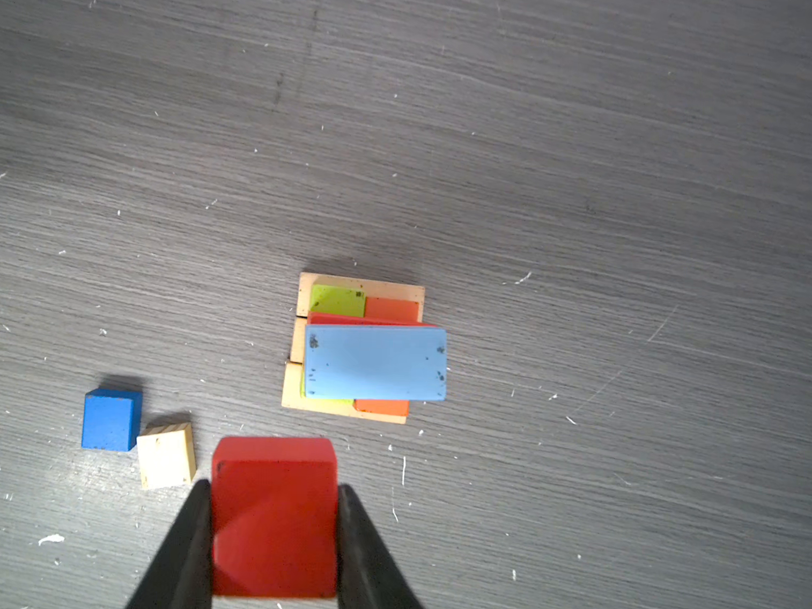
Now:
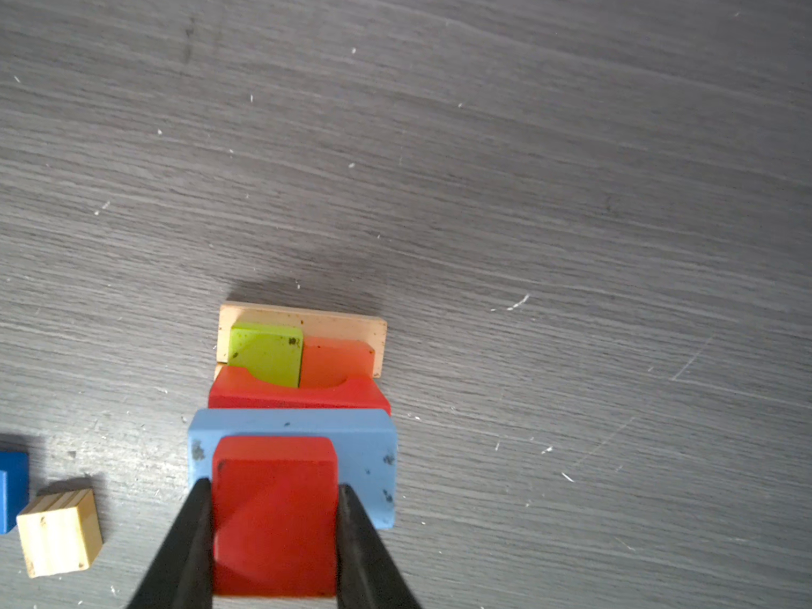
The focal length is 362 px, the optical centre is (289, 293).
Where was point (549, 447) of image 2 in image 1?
[554, 394]
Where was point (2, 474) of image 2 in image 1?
[128, 404]
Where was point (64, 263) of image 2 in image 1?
[180, 244]
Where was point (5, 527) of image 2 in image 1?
[126, 447]
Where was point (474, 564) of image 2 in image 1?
[497, 494]
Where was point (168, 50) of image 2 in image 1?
[264, 95]
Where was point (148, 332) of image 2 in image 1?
[240, 297]
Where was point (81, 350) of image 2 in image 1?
[189, 310]
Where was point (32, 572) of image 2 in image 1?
[146, 485]
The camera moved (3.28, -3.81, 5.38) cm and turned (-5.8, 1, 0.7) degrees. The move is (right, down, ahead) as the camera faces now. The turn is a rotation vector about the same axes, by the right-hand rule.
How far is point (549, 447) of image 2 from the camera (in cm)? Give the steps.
In image 1: (554, 394)
Lens distortion: small, but non-square pixels can throw off triangulation
Depth by eye ≈ 18.1 cm
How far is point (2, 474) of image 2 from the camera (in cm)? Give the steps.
In image 1: (128, 404)
Lens distortion: small, but non-square pixels can throw off triangulation
Depth by eye ≈ 16.7 cm
